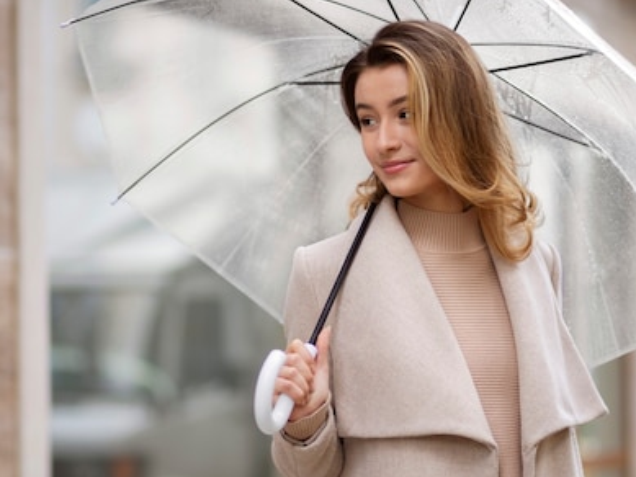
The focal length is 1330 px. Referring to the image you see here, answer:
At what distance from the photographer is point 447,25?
249 centimetres

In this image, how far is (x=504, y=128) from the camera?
2.30 m

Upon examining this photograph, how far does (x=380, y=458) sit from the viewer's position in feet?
7.23

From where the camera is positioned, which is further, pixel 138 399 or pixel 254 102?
pixel 138 399

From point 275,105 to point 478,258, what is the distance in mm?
601

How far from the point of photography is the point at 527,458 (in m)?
2.20

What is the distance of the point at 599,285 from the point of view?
2.77 m

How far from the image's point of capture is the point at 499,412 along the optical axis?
2.26 meters

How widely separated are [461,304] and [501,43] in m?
0.53

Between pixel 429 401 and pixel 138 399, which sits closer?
pixel 429 401

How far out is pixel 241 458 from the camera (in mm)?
7895

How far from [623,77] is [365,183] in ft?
1.79

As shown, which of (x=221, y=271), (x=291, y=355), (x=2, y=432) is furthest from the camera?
(x=2, y=432)

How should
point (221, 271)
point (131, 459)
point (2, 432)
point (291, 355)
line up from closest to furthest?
point (291, 355)
point (221, 271)
point (2, 432)
point (131, 459)

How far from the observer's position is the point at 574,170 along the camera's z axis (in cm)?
273

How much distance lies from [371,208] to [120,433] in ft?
18.6

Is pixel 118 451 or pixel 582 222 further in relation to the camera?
pixel 118 451

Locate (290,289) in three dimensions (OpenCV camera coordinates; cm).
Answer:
(-5, 9, 235)

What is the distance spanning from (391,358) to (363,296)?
0.12m

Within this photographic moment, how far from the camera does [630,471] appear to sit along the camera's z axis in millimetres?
7779

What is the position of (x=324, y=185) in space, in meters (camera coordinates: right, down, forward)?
(0.01, -0.11, 2.80)

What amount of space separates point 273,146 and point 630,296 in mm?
817

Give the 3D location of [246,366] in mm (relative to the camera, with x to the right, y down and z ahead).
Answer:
(-434, 775, 7991)
